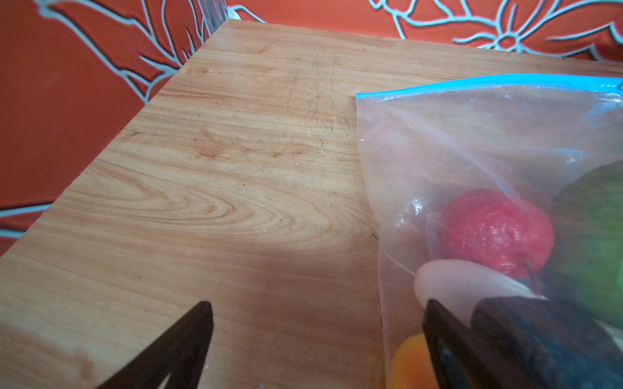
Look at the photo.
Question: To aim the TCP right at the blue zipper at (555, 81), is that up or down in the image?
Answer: up

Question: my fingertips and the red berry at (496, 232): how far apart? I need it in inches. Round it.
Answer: 5

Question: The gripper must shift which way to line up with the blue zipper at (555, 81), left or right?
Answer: right

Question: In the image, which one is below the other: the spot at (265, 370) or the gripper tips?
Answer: the spot at (265, 370)

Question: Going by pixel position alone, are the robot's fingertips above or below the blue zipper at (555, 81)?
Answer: below

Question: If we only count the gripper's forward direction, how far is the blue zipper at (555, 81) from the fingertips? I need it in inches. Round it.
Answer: 6

